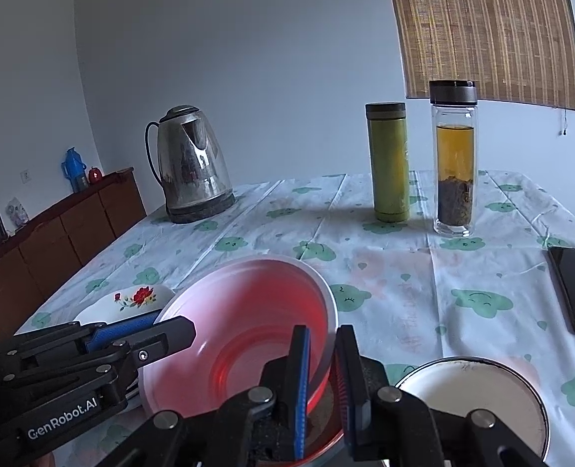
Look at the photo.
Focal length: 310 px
[INFO] depth at point (x=384, y=247) (centimeters): 40.2
[INFO] depth at point (x=485, y=46) (centimeters): 122.4
[INFO] depth at point (x=539, y=143) (centimeters): 131.4
[INFO] depth at point (x=131, y=153) (centimeters): 227.9
[INFO] depth at point (x=459, y=267) (centimeters): 32.0
